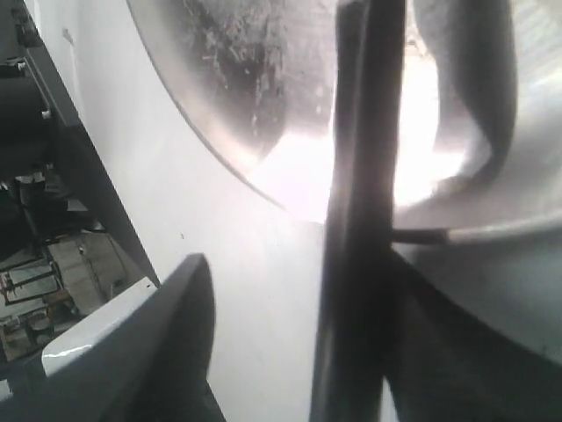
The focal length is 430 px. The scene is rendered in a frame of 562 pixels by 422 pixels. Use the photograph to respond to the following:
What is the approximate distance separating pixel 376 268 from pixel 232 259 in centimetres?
9.8

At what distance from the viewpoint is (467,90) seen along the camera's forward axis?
0.089 meters

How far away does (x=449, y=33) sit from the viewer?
90 mm

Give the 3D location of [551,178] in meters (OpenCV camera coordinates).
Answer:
(0.049, -0.002, 0.079)

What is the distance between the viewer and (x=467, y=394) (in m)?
0.060

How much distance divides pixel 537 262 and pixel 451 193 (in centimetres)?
2.2

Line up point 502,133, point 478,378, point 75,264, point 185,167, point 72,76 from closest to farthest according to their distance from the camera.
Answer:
1. point 478,378
2. point 502,133
3. point 185,167
4. point 72,76
5. point 75,264

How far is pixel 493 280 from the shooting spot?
0.099m

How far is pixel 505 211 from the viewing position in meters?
0.086

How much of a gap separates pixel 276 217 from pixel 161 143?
0.103 meters

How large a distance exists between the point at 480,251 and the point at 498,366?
0.126ft

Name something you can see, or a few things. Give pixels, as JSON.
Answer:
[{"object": "knife handle", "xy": [356, 220]}]

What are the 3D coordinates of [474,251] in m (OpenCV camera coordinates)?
(0.045, 0.014, 0.101)

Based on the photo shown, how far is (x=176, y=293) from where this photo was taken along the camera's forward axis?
97 millimetres

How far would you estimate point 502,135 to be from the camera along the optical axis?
8.5 cm

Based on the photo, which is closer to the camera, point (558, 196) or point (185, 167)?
point (558, 196)

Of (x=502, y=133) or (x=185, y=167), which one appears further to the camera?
(x=185, y=167)

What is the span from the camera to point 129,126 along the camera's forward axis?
0.270 meters
